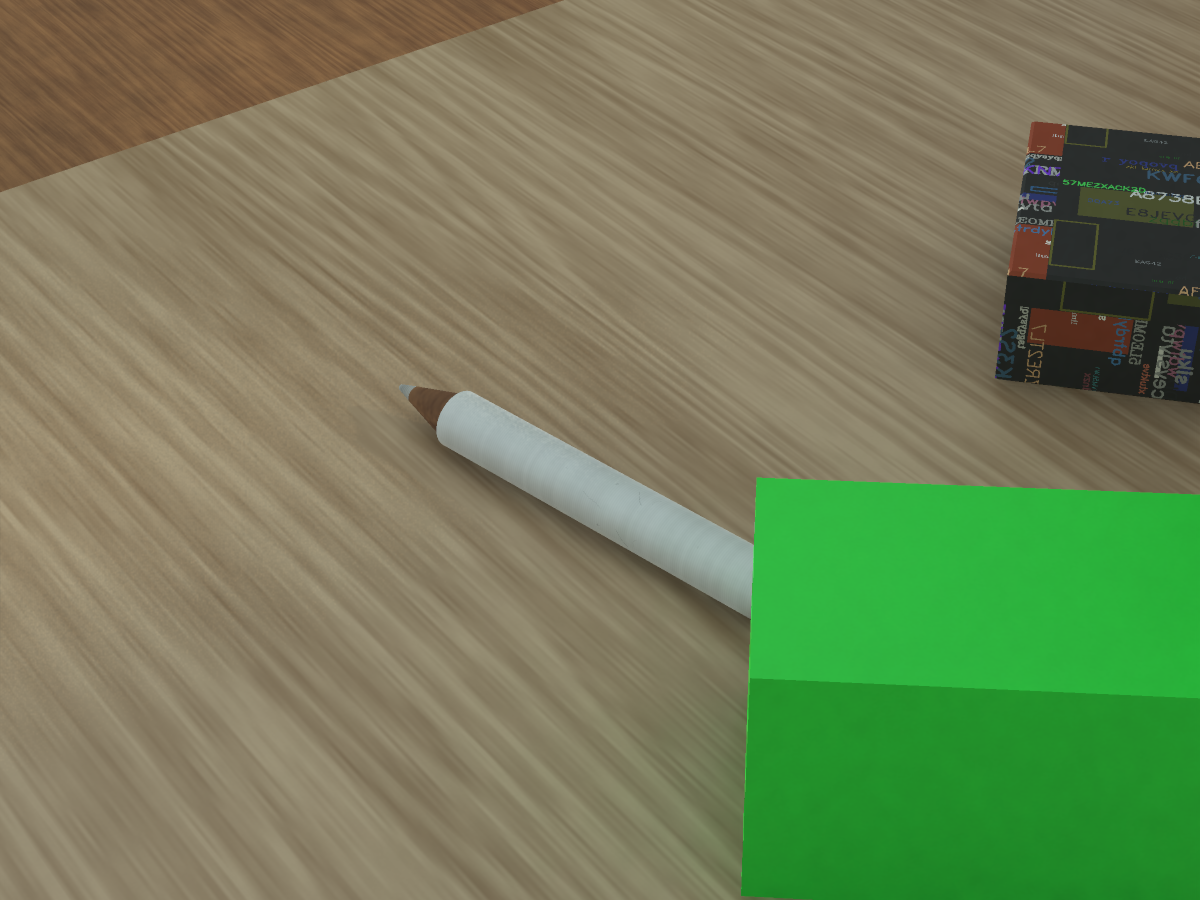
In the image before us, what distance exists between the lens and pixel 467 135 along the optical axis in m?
0.590

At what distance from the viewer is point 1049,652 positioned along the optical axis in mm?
349

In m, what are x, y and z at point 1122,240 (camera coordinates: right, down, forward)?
(0.118, -0.047, 0.489)

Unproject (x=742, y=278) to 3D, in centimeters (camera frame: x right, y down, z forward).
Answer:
(3.5, -4.2, 53.2)

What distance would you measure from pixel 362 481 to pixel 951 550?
5.93 inches

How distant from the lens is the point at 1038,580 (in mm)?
363

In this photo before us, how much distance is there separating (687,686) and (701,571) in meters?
0.025

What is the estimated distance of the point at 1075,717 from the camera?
1.132 ft

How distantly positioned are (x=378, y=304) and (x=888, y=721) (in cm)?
21.7

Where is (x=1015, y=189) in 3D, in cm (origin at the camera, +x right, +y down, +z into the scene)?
(10.8, -6.8, 56.4)

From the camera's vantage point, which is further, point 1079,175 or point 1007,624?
point 1079,175

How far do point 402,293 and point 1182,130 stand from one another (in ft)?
0.720

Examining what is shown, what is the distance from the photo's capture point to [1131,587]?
1.186 feet

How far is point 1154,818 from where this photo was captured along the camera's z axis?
0.357m

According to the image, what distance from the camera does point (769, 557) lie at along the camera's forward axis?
369mm

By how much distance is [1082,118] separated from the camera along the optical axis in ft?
1.946

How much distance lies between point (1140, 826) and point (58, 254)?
1.025ft

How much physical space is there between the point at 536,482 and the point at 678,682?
0.197ft

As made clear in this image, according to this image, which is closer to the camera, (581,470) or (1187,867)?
(1187,867)

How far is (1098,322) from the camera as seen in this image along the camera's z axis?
0.481 metres

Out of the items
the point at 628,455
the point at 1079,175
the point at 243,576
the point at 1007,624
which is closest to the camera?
the point at 1007,624

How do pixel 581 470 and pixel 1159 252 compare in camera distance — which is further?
pixel 1159 252

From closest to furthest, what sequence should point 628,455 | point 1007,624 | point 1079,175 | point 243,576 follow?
point 1007,624
point 243,576
point 628,455
point 1079,175
